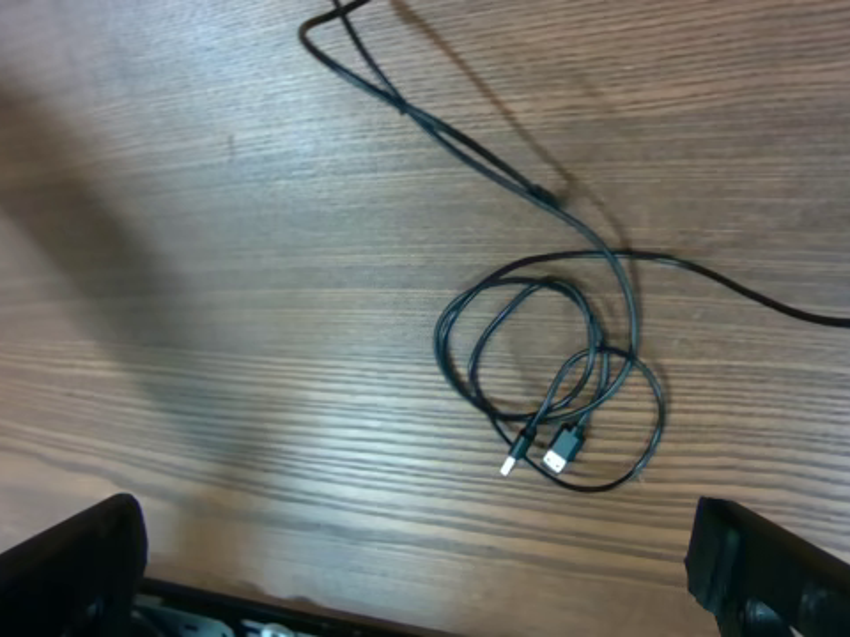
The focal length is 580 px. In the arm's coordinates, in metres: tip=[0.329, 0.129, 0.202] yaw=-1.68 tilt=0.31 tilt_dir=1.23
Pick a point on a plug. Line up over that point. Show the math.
Plug: at (565, 448)
Spot straight below the gripper: (560, 243)
Offset right in the image ~ 0.013 m
Offset up in the image ~ -0.114 m
Image right, in the arm's axes = (cos(yaw), sin(yaw)) = (cos(-1.68), sin(-1.68)) = (-0.109, -0.994)
Image up, in the arm's axes = (-sin(yaw), cos(yaw)) = (0.994, -0.109)
Move = offset right * image right + offset up * image up = 0.013 * (-0.109, -0.994) + (-0.114) * (0.994, -0.109) = (-0.115, 0.000) m
Target = tip + move = (0.329, 0.129) + (-0.115, 0.000) = (0.214, 0.129) m
Distance to move = sqrt((-0.115)**2 + 0.000**2) = 0.115 m
Lined up already (within 0.02 m)? 0.115 >= 0.02, so no
